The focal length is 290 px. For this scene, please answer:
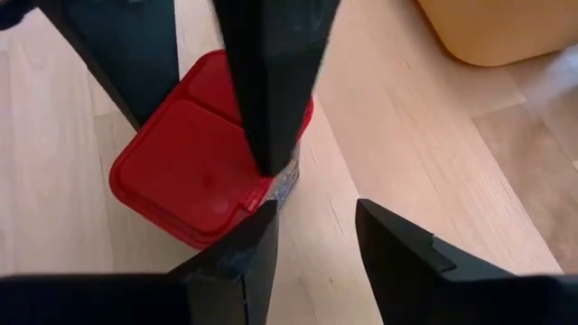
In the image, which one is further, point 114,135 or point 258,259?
point 114,135

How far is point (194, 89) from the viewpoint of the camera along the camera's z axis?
0.346 feet

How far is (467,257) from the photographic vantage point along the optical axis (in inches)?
2.49

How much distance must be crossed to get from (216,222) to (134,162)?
0.112 feet

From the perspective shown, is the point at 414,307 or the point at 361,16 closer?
the point at 414,307

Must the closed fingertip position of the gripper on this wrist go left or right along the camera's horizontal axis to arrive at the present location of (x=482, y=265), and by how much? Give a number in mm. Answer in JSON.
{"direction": "right", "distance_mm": 30}

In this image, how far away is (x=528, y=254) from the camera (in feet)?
0.544

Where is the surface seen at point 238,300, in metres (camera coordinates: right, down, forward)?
(-0.009, 0.026, 0.054)

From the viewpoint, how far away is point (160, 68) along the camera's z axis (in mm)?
108

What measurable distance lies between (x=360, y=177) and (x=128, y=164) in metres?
0.132

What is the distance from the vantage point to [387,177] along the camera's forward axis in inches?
7.22

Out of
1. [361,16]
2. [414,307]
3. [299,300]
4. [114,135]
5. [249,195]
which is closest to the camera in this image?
[414,307]

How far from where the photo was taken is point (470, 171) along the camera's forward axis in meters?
0.185

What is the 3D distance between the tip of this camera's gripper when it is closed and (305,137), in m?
0.091

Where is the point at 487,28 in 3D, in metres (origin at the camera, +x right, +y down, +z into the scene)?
(0.129, -0.086, 0.185)

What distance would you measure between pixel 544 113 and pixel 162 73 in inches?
9.54

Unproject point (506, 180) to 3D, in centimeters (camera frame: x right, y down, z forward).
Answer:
(13.9, 1.1, 18.2)

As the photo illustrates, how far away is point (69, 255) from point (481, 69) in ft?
0.979

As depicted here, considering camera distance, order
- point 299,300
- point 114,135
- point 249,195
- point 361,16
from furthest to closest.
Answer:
point 361,16 → point 114,135 → point 299,300 → point 249,195

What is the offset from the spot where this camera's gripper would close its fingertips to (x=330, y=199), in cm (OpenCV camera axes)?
(1.7, 0.4, 6.9)

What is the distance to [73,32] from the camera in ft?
0.278

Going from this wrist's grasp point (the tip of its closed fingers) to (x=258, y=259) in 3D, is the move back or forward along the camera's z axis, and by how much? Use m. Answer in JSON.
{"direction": "back", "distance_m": 0.037}

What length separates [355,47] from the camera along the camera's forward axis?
221 mm

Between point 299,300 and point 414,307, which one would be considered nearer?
point 414,307

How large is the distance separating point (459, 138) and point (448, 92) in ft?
0.119

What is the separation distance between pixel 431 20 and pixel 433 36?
0.54 inches

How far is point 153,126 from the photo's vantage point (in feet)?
0.330
